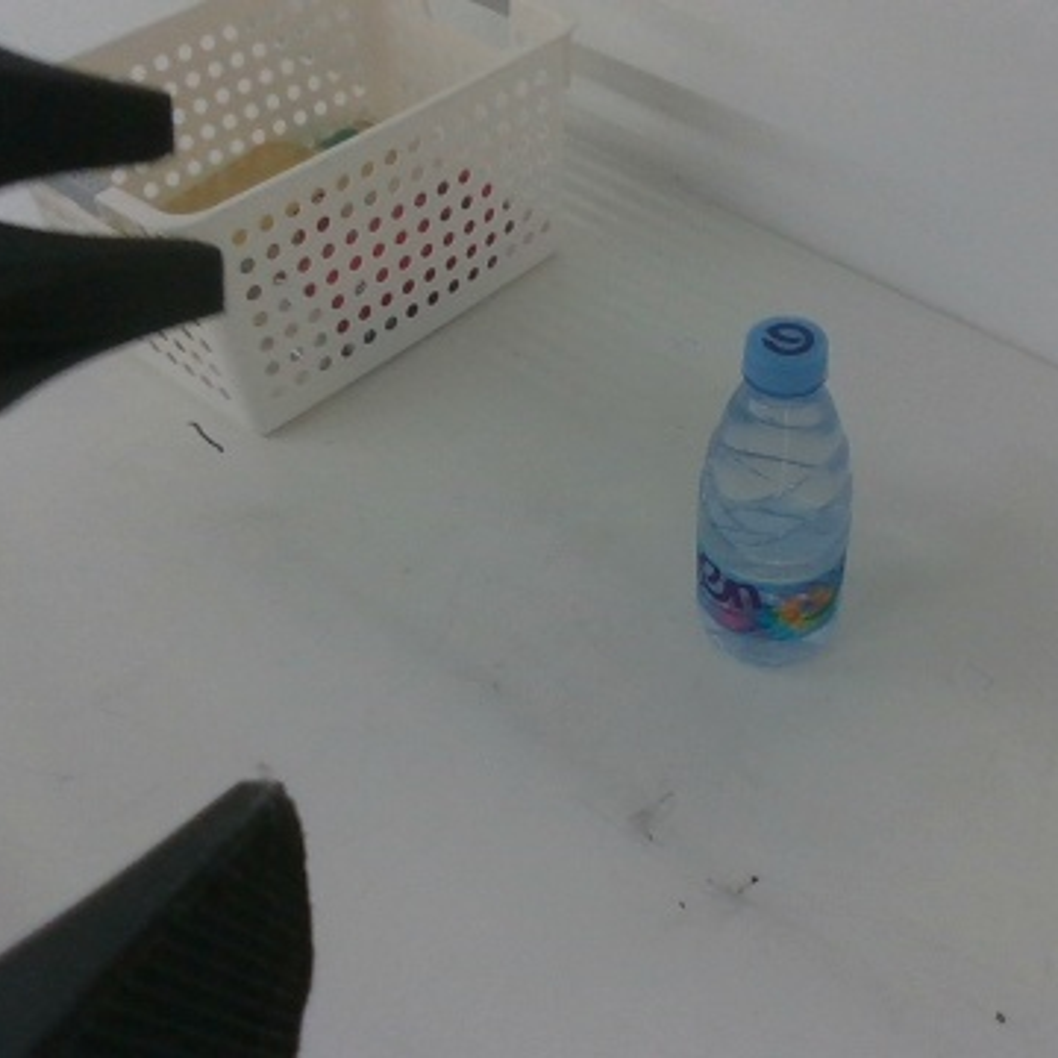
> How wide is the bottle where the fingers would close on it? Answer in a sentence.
To grasp the bottle, the gripper must open about 0.06 m.
